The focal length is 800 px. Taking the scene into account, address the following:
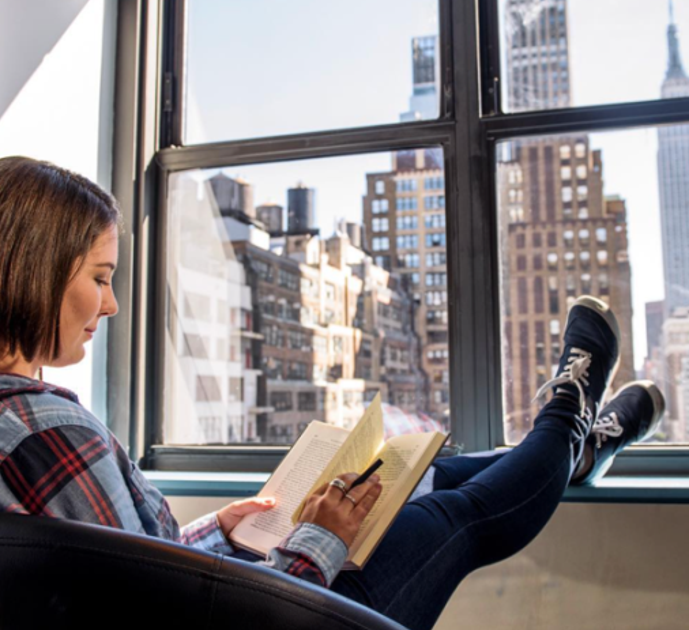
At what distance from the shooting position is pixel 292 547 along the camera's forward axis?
0.94 metres

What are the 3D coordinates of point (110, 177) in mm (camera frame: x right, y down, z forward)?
(-616, -363, 2097)

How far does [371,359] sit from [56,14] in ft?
3.70

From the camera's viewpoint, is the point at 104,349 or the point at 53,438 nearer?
the point at 53,438

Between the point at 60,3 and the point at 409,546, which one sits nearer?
the point at 409,546

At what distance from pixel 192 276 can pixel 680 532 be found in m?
1.30

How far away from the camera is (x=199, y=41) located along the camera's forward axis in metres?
2.20

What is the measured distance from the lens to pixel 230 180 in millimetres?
2120

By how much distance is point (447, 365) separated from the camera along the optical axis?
187 cm

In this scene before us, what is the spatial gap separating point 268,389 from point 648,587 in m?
0.97

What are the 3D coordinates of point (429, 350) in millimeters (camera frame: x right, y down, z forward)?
(201, 83, 1888)

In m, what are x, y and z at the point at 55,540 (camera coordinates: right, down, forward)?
(-0.24, 0.19, 0.67)

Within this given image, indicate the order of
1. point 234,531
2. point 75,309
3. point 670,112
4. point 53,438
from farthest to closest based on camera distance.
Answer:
1. point 670,112
2. point 234,531
3. point 75,309
4. point 53,438

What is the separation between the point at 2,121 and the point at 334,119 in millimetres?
787

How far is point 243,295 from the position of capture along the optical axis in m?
2.08

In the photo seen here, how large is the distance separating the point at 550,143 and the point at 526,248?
0.25 m

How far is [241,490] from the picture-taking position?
1803 millimetres

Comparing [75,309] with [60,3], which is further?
[60,3]

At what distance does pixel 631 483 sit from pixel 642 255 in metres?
0.50

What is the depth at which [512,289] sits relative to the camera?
185 centimetres

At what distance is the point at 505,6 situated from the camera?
192 cm

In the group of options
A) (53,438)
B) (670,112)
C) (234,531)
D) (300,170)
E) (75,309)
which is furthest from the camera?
(300,170)

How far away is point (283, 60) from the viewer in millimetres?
2106
